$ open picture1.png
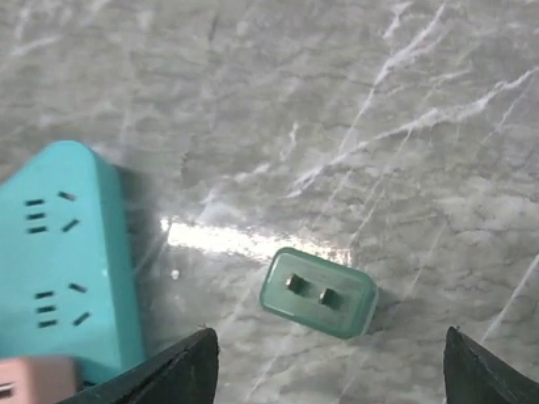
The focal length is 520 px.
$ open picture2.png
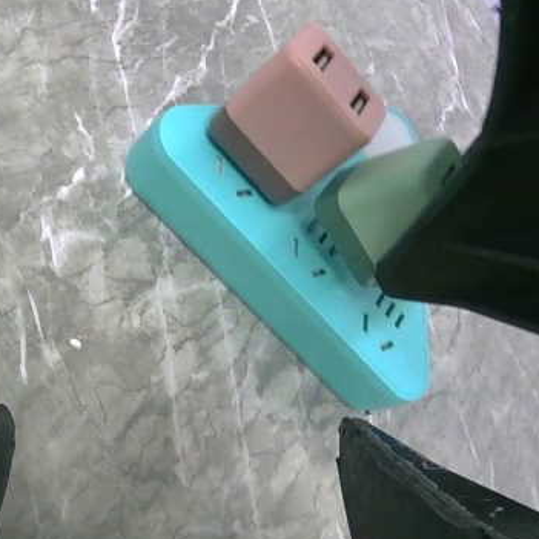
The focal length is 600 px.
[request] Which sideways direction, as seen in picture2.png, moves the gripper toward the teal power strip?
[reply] right
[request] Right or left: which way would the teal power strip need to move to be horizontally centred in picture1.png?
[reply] right
